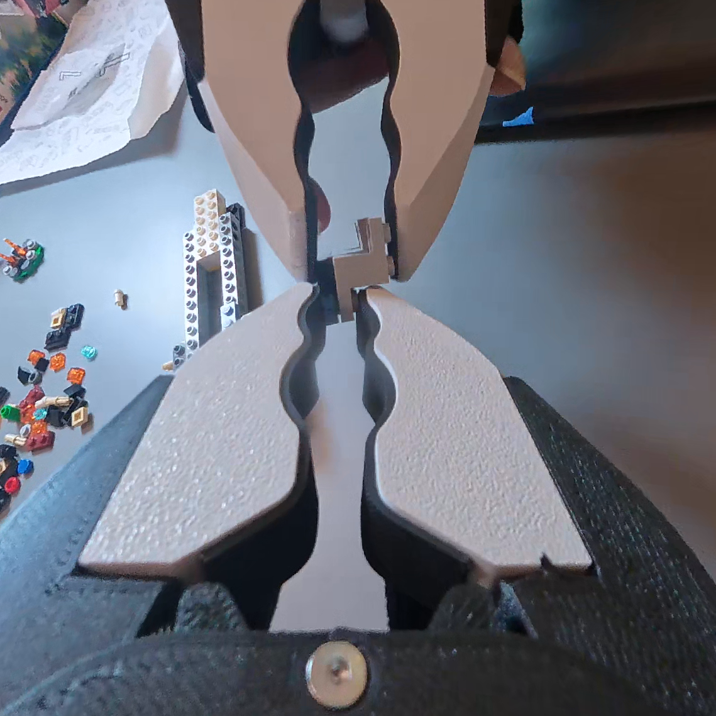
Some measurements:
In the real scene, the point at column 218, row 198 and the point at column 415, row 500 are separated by 0.26m, point to point.
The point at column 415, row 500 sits 0.07m from the camera.
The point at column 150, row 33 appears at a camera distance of 0.43m.
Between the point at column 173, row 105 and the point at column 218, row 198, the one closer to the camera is the point at column 218, row 198.
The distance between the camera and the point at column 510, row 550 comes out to 0.07m.
